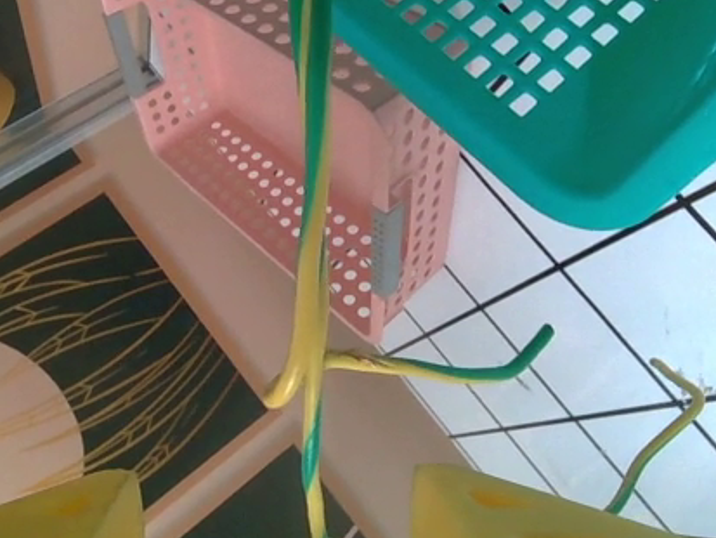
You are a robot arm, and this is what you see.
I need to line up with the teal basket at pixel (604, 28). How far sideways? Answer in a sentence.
The horizontal offset in the image from the tool tip to the teal basket at pixel (604, 28) is 122 mm to the right.
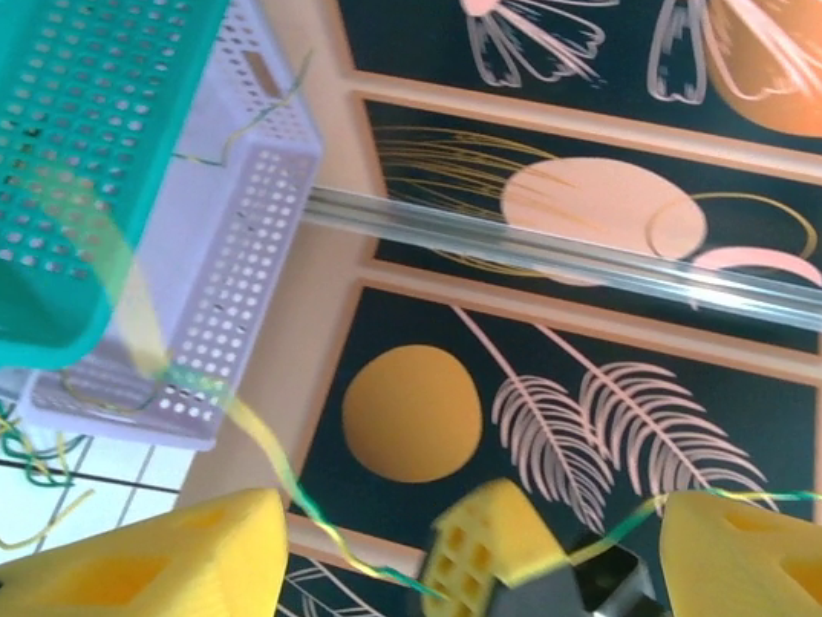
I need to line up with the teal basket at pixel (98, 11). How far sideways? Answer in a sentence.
The horizontal offset in the image from the tool tip to the teal basket at pixel (98, 11) is 227 mm to the left.
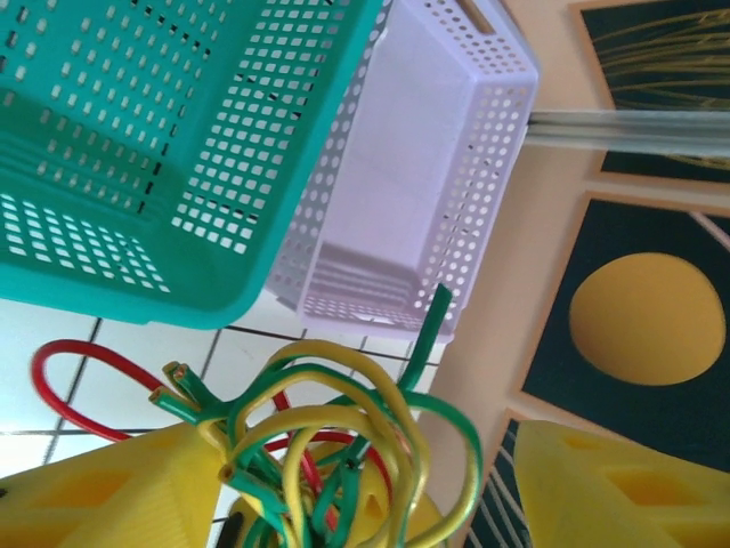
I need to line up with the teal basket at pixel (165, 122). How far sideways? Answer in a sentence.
The horizontal offset in the image from the tool tip to the teal basket at pixel (165, 122) is 144 mm to the left.
